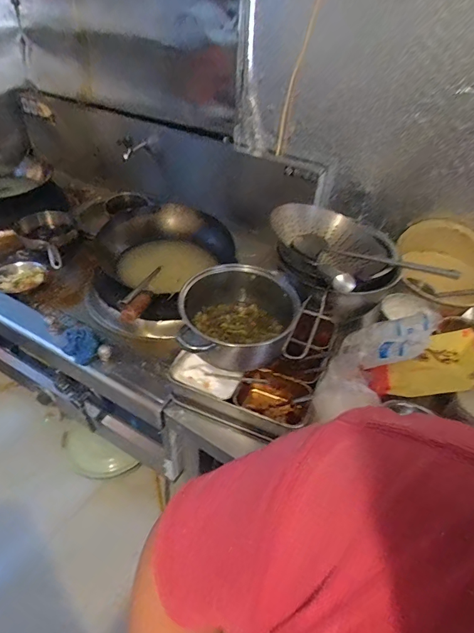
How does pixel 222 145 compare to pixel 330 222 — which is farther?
pixel 222 145

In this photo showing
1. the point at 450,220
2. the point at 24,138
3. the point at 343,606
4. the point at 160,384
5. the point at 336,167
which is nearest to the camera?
the point at 343,606

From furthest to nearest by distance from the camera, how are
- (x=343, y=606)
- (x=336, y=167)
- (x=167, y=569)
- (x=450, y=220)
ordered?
(x=336, y=167), (x=450, y=220), (x=167, y=569), (x=343, y=606)

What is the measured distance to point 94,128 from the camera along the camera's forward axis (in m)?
1.52

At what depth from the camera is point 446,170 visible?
1.00 meters

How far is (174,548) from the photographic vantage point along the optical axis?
30.6 centimetres

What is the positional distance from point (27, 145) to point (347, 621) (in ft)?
6.24

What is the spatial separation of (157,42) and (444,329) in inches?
47.49

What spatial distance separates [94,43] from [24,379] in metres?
1.16

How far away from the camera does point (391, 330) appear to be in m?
0.82

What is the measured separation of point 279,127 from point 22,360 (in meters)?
1.03

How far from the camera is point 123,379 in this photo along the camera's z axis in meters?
0.83

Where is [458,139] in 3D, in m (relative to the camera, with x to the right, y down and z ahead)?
(0.537, -0.430, 0.940)

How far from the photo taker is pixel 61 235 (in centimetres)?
124.1

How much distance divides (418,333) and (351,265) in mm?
259

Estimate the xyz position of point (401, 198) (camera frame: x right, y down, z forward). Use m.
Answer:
(0.481, -0.344, 1.131)

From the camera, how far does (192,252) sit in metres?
1.13

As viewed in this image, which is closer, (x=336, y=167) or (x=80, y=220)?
(x=336, y=167)

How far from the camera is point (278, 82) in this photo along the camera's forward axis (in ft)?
3.54

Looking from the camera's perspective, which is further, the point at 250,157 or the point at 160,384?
the point at 250,157

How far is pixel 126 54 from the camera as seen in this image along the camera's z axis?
130.4 cm

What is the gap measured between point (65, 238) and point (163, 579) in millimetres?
1158

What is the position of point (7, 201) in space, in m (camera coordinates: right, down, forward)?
(-0.785, -0.393, 1.322)
